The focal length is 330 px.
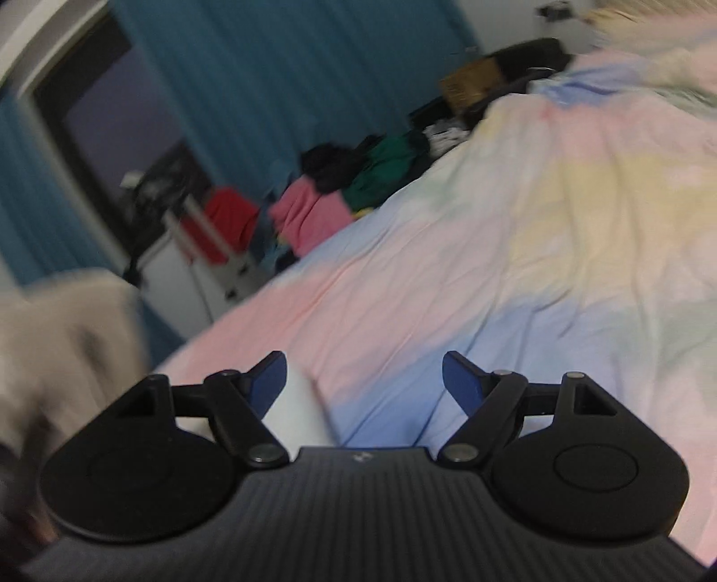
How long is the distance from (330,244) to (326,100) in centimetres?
120.8

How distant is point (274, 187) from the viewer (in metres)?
1.567

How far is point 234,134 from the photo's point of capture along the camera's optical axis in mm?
1439

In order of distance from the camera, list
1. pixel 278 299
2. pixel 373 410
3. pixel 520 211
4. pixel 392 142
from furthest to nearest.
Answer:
1. pixel 392 142
2. pixel 278 299
3. pixel 520 211
4. pixel 373 410

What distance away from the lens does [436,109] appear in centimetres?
157.2

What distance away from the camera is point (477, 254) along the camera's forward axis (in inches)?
16.10

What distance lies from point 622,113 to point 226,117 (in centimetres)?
158.9

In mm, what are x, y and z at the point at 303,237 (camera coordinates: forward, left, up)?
(1349, 252, 188)

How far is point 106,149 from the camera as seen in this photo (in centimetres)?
141.8

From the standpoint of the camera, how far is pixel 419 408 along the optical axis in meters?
0.279

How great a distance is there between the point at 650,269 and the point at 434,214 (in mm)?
359

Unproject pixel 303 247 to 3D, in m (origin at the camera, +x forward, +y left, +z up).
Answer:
(1.327, 0.247, 0.145)

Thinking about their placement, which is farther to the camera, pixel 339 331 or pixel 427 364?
pixel 339 331

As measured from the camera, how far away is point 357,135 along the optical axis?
1.619 meters

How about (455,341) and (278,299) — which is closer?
(455,341)

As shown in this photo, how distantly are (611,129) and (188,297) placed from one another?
6.579 ft

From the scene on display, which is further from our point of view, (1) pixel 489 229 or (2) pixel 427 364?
(1) pixel 489 229

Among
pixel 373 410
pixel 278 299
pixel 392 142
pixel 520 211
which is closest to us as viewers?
pixel 373 410

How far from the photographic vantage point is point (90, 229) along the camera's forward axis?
1.410 meters

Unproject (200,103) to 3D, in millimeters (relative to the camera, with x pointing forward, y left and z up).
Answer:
(1322, 808, 885)

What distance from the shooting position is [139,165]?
1.522m

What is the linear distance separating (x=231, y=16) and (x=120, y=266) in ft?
4.924

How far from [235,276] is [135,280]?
2.658 feet
